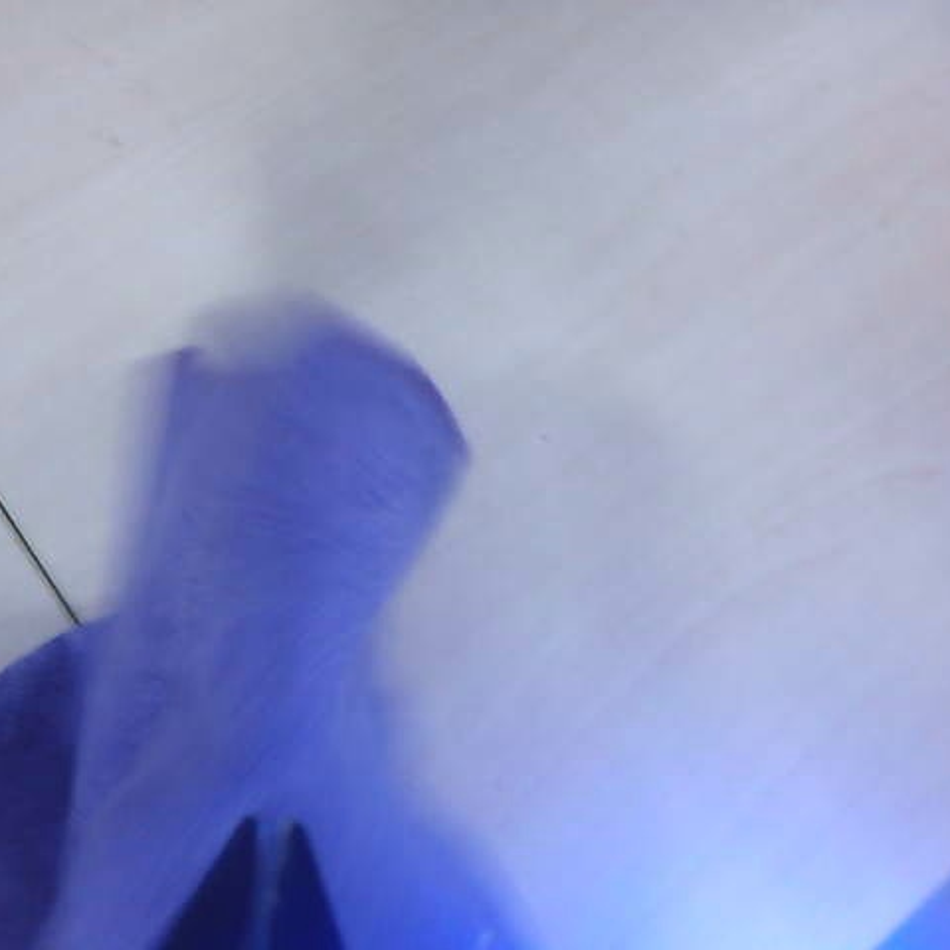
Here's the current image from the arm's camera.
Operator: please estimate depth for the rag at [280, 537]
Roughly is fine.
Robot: 11 inches
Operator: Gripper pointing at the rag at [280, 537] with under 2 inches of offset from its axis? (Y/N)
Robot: N
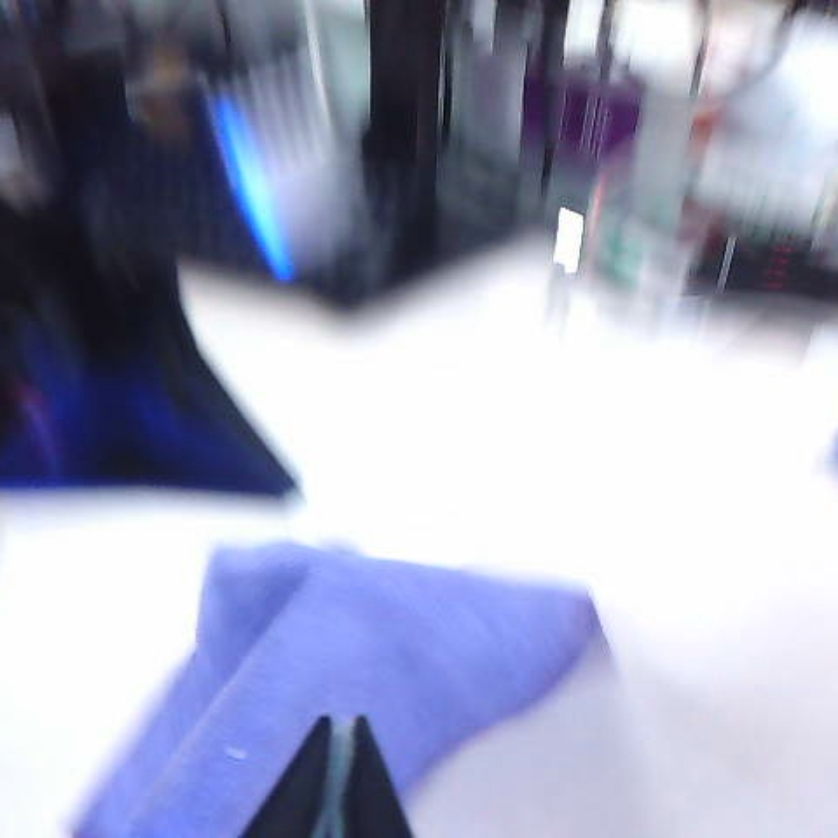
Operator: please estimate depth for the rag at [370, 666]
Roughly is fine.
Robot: 13 inches
